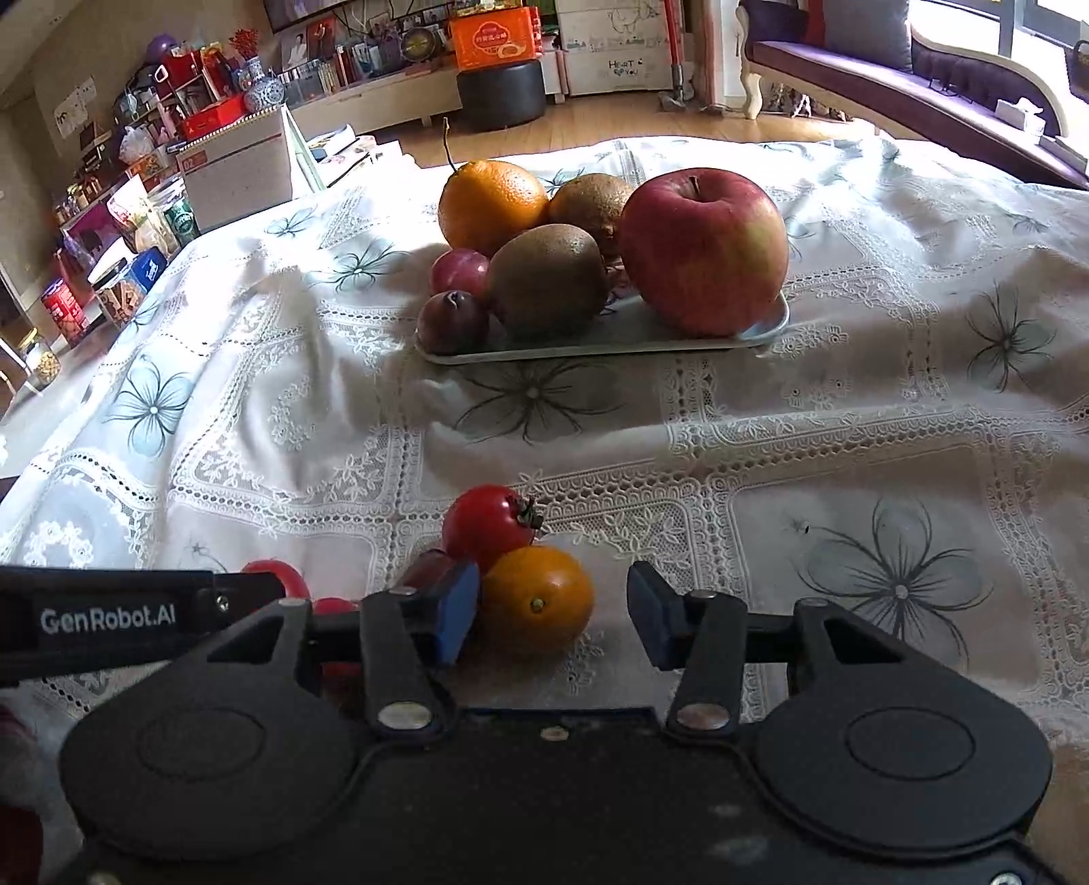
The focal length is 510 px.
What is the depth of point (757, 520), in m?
0.182
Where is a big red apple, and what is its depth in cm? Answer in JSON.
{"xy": [705, 250], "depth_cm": 18.4}
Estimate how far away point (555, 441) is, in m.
0.218
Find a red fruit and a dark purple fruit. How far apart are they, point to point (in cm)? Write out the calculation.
Red fruit: at (489, 521), depth: about 18.2 cm
Dark purple fruit: at (451, 324), depth: about 22.8 cm
Gap across the image: about 8.7 cm
Depth gap = 22.8 - 18.2 = 4.6 cm
Straight-line distance = sqrt(gap across the image^2 + depth gap^2) = sqrt(8.7^2 + 4.6^2) = 9.8 cm
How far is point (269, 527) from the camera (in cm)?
21.7
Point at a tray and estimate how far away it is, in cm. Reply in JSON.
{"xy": [629, 330], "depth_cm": 23.7}
